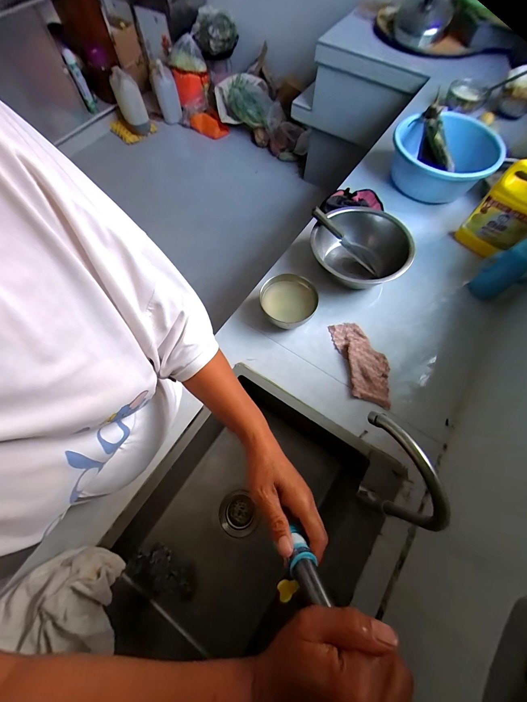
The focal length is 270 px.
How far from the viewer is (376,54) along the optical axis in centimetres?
116.6

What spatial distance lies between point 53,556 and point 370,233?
1.040m

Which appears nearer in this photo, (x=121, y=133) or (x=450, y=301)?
(x=450, y=301)

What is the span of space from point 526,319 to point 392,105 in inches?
49.01

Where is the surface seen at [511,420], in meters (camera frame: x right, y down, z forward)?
(0.657, 0.187, 0.705)

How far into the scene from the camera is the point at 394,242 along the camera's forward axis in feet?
2.404

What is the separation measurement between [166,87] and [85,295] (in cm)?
269.4

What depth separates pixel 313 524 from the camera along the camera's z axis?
0.296m

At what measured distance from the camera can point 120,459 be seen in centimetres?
39.4

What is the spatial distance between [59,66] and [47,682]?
2.809 m

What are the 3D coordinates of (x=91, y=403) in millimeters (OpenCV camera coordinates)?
(-166, 51, 255)

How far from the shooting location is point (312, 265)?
30.90 inches

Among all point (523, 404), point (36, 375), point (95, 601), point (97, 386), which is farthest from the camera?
point (523, 404)

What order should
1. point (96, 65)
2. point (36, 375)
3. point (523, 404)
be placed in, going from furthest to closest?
point (96, 65) → point (523, 404) → point (36, 375)

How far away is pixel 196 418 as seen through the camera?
61.8 centimetres

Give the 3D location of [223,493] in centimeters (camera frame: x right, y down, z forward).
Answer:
(-11.0, 38.8, 71.4)

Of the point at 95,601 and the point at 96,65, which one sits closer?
the point at 95,601

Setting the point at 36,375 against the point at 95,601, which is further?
the point at 95,601

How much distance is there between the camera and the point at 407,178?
81.3 centimetres

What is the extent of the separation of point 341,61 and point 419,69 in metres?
0.350

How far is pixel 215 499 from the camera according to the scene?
0.706 m

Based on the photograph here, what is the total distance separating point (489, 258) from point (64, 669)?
994mm

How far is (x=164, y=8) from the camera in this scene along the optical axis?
1.783m
